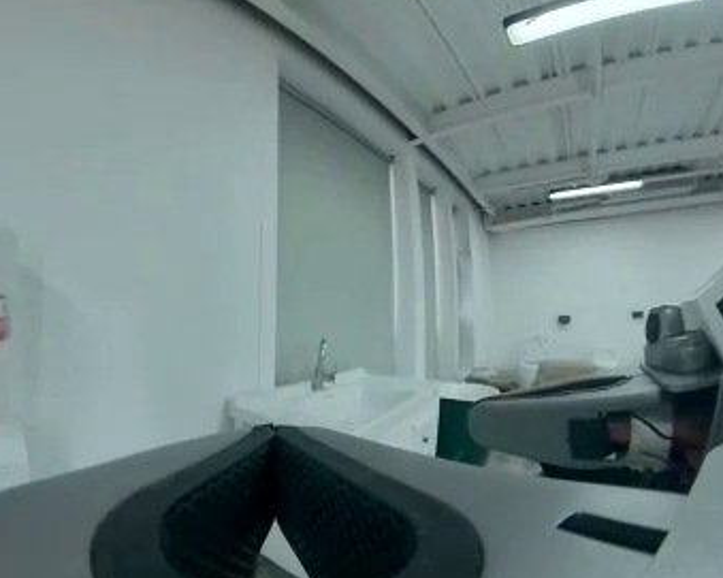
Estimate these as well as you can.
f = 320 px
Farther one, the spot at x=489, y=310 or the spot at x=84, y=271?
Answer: the spot at x=489, y=310
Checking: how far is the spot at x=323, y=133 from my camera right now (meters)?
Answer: about 2.1 m
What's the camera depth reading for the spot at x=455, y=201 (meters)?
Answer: about 4.4 m
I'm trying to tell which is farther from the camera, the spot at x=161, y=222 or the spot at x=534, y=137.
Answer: the spot at x=534, y=137
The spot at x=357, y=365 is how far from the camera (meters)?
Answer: about 2.3 m
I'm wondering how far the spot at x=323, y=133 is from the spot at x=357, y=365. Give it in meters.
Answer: about 1.7 m
